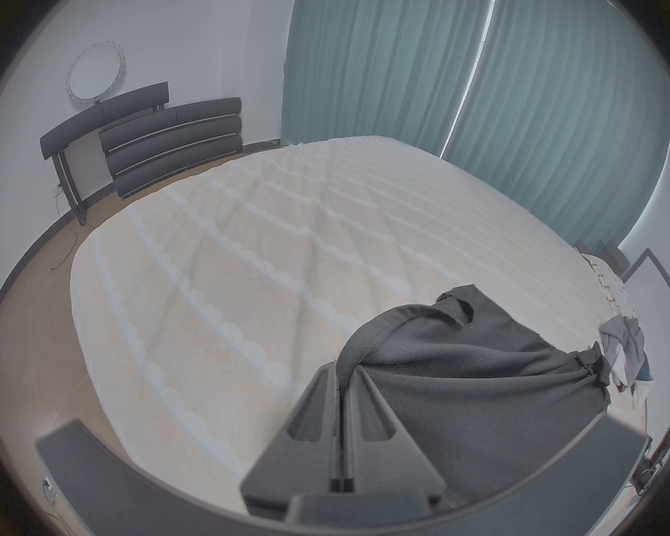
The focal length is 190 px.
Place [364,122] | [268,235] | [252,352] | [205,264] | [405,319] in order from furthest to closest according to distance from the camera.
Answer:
[364,122] → [268,235] → [205,264] → [405,319] → [252,352]

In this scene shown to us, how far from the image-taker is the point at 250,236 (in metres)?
0.23

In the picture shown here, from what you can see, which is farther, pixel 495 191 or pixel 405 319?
pixel 495 191

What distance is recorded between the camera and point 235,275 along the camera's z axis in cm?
19.0

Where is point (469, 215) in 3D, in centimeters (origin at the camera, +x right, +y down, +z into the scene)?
(34.5, -13.6, 41.4)

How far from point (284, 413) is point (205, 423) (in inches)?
2.47

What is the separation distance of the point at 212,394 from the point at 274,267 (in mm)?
137

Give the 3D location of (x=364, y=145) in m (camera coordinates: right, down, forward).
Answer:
(0.117, -0.496, 0.684)

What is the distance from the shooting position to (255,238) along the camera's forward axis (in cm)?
23.1

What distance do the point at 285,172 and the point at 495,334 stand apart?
456mm

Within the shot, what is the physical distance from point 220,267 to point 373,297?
0.564 ft

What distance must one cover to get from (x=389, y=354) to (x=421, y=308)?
60 mm

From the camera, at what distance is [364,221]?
294 millimetres

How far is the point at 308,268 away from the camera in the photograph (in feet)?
0.69

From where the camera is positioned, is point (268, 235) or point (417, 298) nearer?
point (417, 298)

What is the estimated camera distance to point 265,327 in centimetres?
15.9

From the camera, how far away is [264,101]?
4.671ft

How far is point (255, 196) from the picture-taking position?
293mm

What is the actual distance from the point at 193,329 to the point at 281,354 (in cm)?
8.5

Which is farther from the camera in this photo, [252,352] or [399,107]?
[399,107]

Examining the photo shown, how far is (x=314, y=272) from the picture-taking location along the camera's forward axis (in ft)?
0.69

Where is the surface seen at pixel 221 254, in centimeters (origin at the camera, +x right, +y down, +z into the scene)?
(-13.5, -1.6, 20.5)

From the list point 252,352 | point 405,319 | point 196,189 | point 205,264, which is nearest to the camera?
point 252,352
